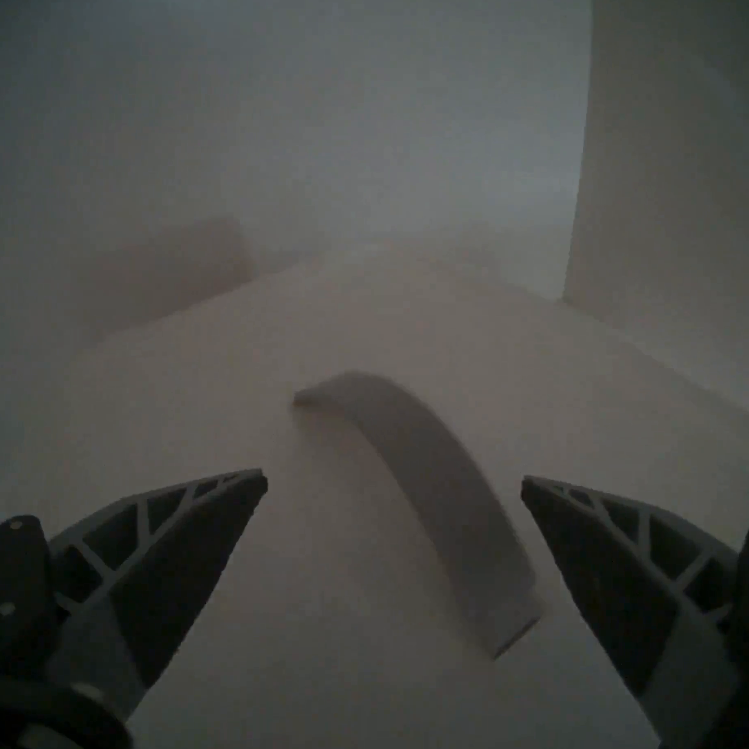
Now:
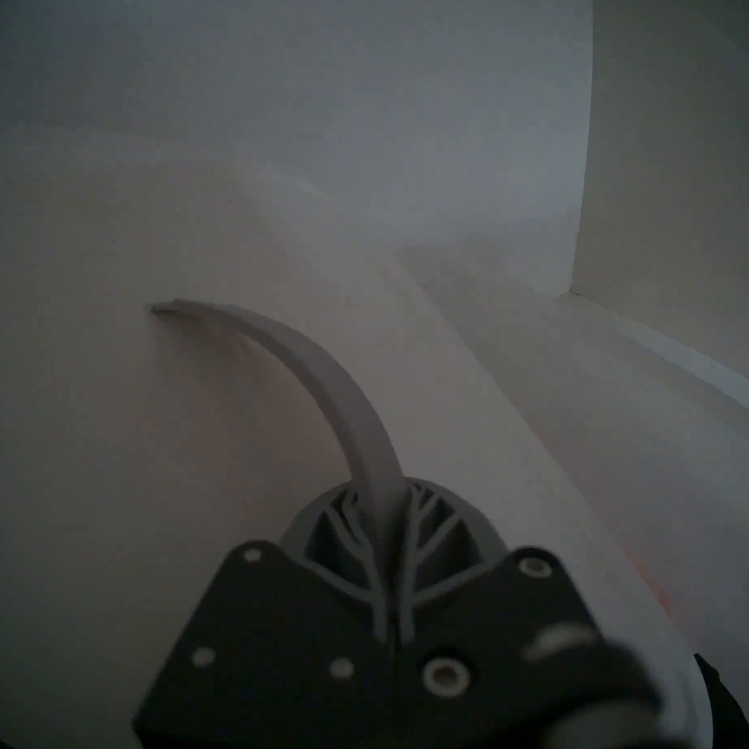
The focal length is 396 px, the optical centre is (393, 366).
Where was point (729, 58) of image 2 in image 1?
[713, 84]
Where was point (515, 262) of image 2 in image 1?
[505, 268]
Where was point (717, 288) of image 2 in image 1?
[693, 303]
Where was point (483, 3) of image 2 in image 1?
[479, 31]
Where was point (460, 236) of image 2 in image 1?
[451, 242]
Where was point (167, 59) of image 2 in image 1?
[194, 82]
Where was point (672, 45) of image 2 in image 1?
[661, 71]
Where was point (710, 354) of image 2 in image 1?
[684, 366]
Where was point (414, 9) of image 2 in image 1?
[413, 38]
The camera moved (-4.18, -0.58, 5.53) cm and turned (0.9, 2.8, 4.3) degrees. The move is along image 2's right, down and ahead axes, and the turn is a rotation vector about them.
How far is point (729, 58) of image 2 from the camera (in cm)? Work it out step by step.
In image 1: (713, 84)
Lens distortion: too large to triangulate
Estimated depth ≈ 30.2 cm
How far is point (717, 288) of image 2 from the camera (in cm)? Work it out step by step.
In image 1: (693, 303)
Lens distortion: too large to triangulate
Estimated depth ≈ 44.3 cm
